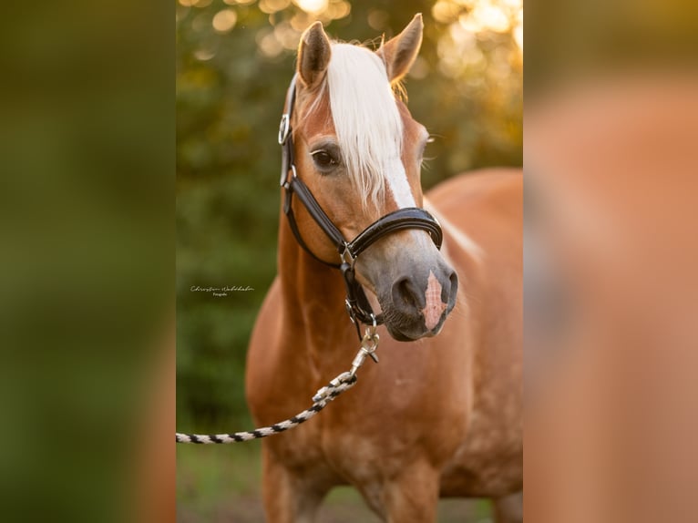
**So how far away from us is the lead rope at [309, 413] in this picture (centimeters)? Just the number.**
164.2

